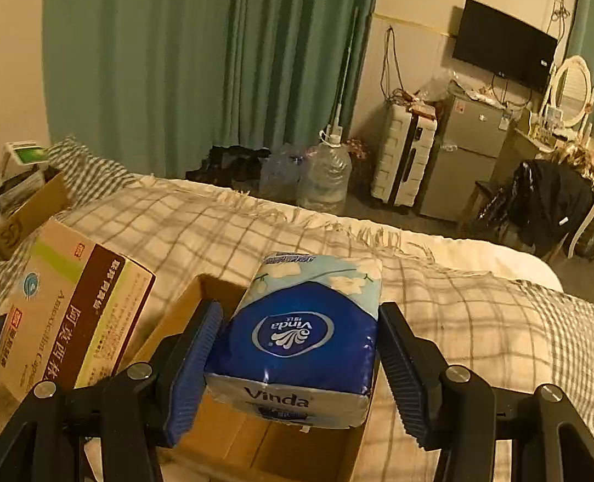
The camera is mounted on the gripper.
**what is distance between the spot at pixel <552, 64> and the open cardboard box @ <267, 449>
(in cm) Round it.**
It comes to 259 cm.

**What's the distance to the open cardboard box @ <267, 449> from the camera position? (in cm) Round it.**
I'd estimate 32 cm.

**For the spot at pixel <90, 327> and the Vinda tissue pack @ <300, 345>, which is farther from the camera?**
It would be the spot at pixel <90, 327>.

